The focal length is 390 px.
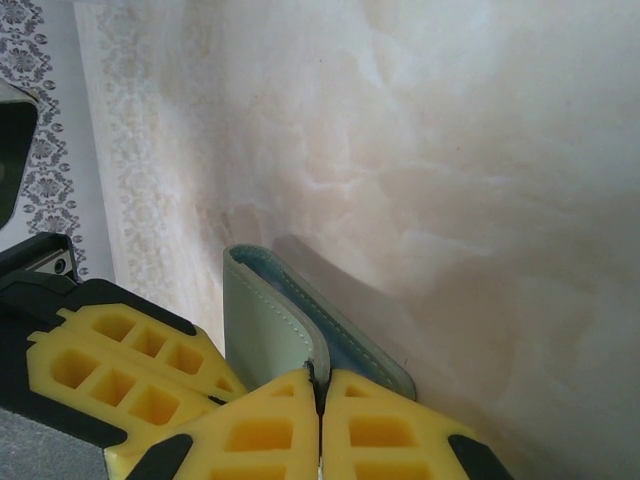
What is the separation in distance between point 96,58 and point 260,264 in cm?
40.4

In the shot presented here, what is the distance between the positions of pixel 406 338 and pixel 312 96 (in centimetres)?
6.6

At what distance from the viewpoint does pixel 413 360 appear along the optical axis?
8.9 cm

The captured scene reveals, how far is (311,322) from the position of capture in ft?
0.329

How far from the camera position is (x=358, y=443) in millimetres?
71

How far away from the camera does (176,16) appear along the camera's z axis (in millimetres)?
181

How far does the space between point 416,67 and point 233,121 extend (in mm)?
91

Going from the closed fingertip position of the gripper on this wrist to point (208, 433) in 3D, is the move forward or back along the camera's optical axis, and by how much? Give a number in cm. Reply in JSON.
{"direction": "back", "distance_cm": 3.0}

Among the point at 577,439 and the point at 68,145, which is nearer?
the point at 577,439

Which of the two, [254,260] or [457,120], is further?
[254,260]

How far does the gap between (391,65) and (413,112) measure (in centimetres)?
1.1

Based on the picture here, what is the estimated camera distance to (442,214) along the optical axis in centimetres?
7.5

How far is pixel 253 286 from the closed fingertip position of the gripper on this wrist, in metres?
0.039

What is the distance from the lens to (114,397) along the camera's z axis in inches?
4.20

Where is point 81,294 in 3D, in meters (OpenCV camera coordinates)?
(-0.075, 0.016, 0.123)

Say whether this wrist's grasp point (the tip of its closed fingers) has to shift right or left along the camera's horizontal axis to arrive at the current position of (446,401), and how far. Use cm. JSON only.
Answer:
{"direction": "right", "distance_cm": 2.6}

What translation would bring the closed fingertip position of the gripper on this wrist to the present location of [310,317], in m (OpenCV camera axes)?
(-0.003, -0.015, 0.019)

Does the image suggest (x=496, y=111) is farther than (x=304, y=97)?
No

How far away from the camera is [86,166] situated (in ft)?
1.996

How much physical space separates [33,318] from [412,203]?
107mm

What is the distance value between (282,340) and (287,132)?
60 mm

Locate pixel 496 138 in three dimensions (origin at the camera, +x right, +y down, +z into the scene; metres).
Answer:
(0.029, -0.017, 0.064)

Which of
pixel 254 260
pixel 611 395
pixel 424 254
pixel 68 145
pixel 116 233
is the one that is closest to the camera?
pixel 611 395

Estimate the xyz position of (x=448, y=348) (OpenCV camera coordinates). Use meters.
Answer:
(0.026, 0.021, 0.080)

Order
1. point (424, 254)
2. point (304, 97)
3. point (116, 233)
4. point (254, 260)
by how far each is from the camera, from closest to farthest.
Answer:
point (424, 254) → point (304, 97) → point (254, 260) → point (116, 233)

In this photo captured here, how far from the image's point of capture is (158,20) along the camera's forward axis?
0.677 ft

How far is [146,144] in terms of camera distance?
0.920 ft
